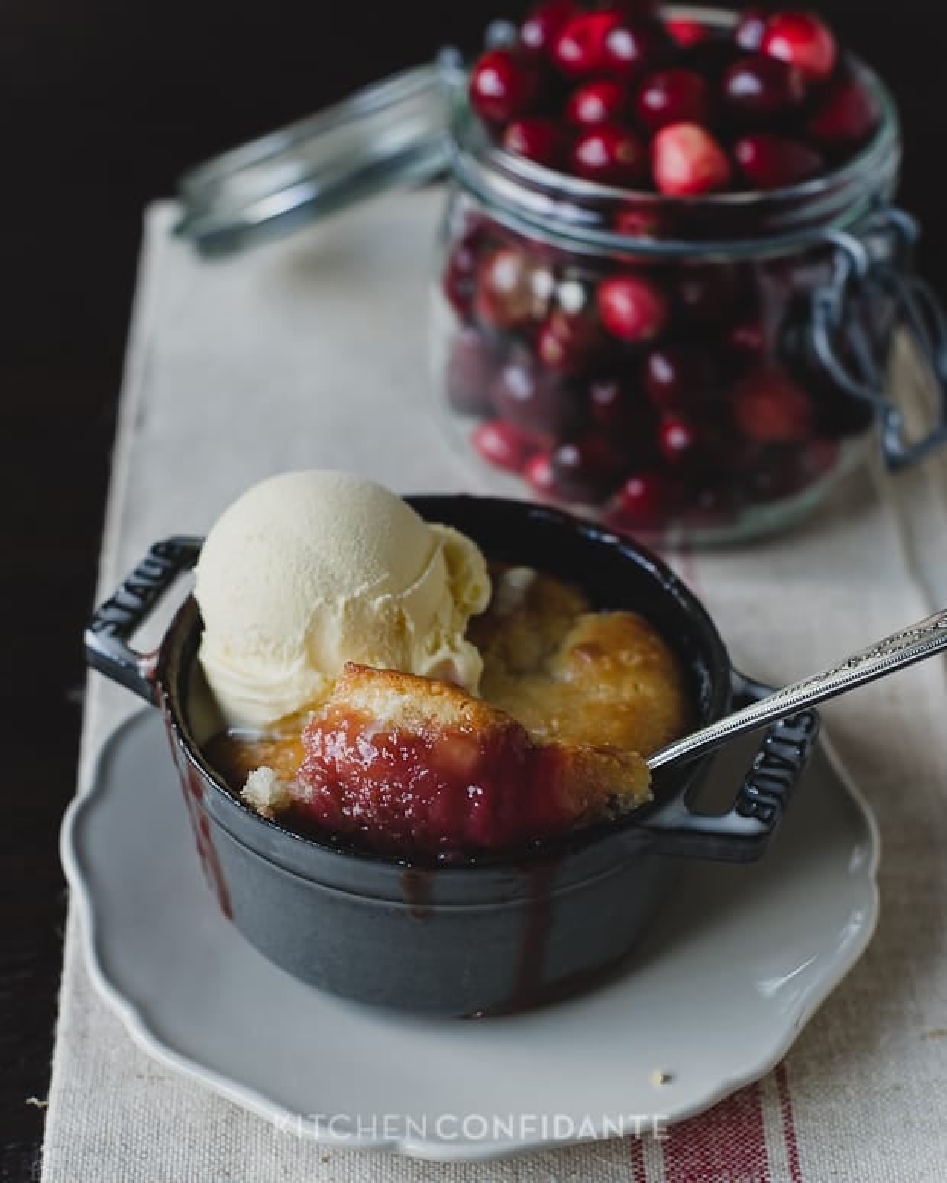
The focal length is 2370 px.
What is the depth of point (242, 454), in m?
0.588
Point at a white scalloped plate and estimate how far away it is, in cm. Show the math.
Location: (458, 1066)
Edge pixels: (92, 974), (831, 986)
Size in the image = sqrt((831 - 92)^2 + (986 - 974)^2) = 739 px
Actual size ≈ 13.4 cm
Distance from the camera = focal length * actual size / size in the image = 2370 * 13.4 / 739 = 43.0 cm
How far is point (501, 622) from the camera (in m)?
0.462
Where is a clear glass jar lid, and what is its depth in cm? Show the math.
Location: (323, 162)
Edge pixels: (176, 229), (463, 83)
Size in the image = sqrt((463 - 176)^2 + (229 - 83)^2) = 322 px
Actual size ≈ 8.7 cm
Distance from the camera = focal length * actual size / size in the image = 2370 * 8.7 / 322 = 64.0 cm
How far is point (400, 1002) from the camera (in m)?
0.426
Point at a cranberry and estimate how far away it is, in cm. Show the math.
Location: (762, 87)
Edge pixels: (723, 89), (805, 87)
Size in the image = sqrt((805 - 723)^2 + (89 - 87)^2) = 82 px
Actual size ≈ 1.8 cm
Distance from the camera = focal length * actual size / size in the image = 2370 * 1.8 / 82 = 52.0 cm
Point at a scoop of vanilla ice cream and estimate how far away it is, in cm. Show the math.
Location: (329, 593)
Edge pixels: (200, 611), (484, 571)
Size in the image = sqrt((484 - 200)^2 + (611 - 571)^2) = 287 px
Actual size ≈ 5.3 cm
Distance from the camera = focal length * actual size / size in the image = 2370 * 5.3 / 287 = 43.8 cm
